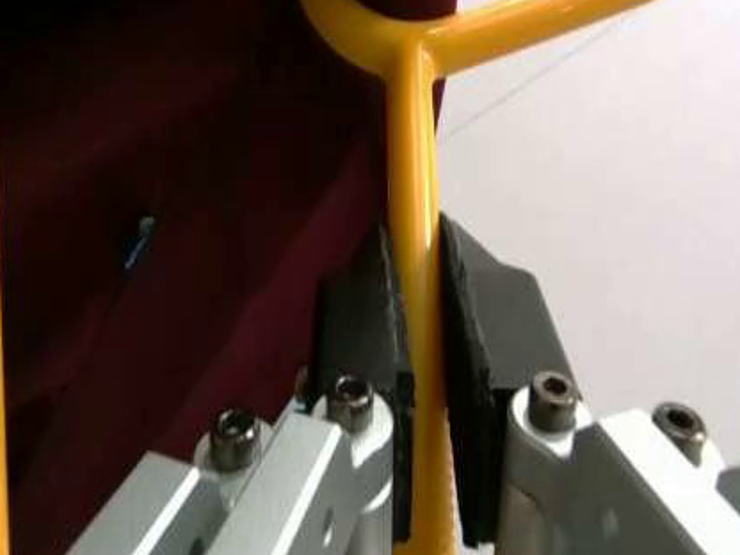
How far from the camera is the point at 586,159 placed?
613 mm

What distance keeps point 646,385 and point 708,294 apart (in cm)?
8.9

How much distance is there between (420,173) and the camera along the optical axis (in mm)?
134

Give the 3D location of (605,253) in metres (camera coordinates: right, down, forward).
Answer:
(0.239, -0.018, 0.591)

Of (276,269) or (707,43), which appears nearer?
(276,269)

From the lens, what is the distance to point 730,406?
1.764 feet

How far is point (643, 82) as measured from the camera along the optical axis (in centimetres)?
62.1

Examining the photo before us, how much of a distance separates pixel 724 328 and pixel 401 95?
1.744 ft

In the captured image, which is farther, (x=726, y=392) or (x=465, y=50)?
(x=726, y=392)

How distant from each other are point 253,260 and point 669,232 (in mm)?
524

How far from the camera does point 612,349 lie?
57.1 cm

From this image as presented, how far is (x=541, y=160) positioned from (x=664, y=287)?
15.4 centimetres

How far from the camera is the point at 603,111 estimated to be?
620mm

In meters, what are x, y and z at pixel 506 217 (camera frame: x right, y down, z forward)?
(0.146, -0.048, 0.625)

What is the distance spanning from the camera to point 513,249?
0.617 metres

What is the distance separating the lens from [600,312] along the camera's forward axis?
22.87 inches

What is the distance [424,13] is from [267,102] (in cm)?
5.3

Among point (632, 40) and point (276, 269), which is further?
point (632, 40)

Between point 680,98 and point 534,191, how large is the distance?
168 millimetres

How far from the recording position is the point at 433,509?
0.384 feet

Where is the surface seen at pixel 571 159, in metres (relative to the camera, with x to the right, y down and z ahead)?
(0.213, -0.094, 0.615)
